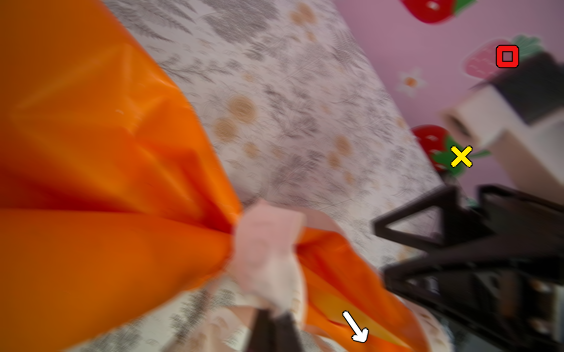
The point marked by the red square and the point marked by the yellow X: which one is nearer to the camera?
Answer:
the point marked by the red square
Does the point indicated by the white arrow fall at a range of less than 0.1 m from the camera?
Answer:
nope
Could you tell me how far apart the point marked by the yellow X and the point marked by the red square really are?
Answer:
0.202 m
